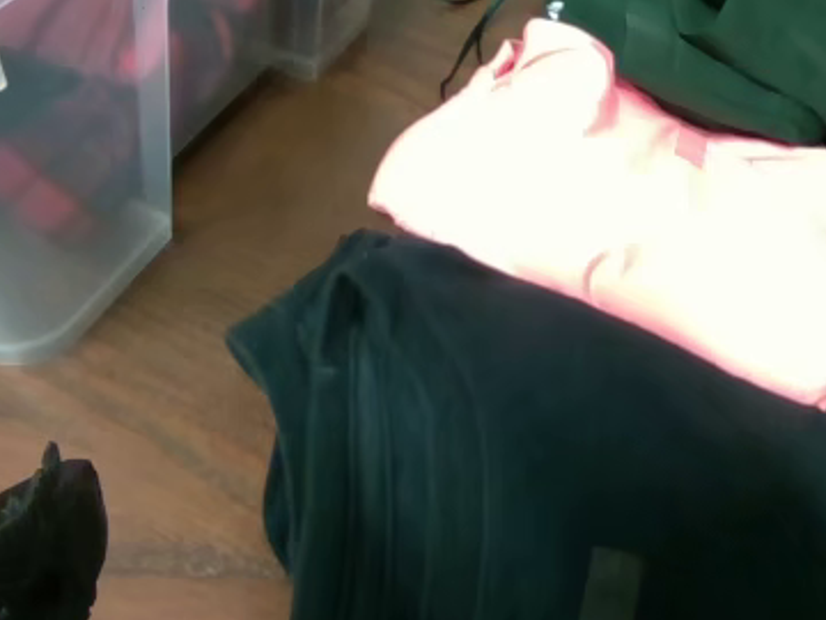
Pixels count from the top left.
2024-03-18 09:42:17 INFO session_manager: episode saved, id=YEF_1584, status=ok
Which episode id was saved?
The saved episode id was YEF_1584.
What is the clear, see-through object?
A plastic storage bin
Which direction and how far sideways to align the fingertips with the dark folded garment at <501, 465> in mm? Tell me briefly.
Should be 7 millimeters to the right.
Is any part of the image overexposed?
Yes, the pink fabric is so bright that much of it is washed out to white.
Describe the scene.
Folded clothes in dark teal, pale pink and green lie on a brown wood-look surface. Clear plastic bins with pink and dark contents stand at the upper left. A dark object, probably part of the gripper, shows at the lower left edge.
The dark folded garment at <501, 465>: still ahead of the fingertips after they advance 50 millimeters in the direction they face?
Yes.
